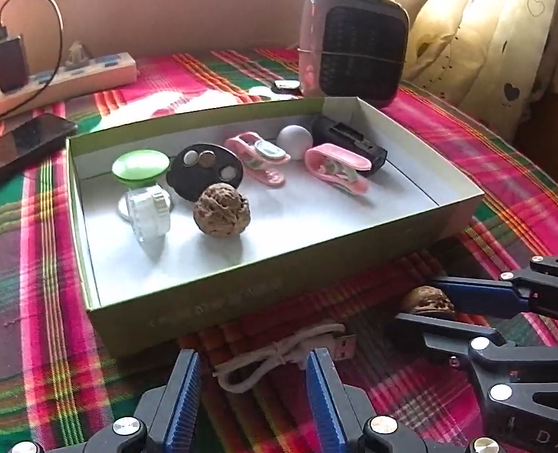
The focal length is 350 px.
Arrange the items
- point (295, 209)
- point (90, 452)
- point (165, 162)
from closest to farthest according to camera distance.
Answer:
point (90, 452), point (165, 162), point (295, 209)

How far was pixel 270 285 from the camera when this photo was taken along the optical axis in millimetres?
146

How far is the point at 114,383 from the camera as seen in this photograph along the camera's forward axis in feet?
0.400

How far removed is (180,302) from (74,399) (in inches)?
2.48

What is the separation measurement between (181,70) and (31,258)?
0.340 meters

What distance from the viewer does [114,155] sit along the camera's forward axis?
21.7cm

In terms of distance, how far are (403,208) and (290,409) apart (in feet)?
0.536

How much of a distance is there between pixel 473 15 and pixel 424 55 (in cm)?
19.8

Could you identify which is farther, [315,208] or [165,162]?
[315,208]

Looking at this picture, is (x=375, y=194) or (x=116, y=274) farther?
(x=375, y=194)

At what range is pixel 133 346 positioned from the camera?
0.127m

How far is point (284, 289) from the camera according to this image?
6.12 inches

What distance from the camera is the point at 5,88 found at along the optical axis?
298 millimetres

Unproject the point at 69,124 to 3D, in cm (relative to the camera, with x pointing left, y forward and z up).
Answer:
(18.1, 26.0, 9.6)

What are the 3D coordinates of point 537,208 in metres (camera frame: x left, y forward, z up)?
(-0.268, 0.292, 0.028)

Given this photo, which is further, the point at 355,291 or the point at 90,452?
the point at 355,291

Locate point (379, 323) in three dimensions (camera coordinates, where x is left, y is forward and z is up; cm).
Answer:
(-5.0, 16.4, -4.7)

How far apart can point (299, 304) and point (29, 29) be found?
550 mm

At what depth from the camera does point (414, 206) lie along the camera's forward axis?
0.789ft

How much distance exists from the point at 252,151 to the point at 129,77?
248 mm

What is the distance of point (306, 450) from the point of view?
11.4cm

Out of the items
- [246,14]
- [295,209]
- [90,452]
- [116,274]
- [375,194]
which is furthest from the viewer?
[246,14]

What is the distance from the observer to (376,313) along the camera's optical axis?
0.552ft
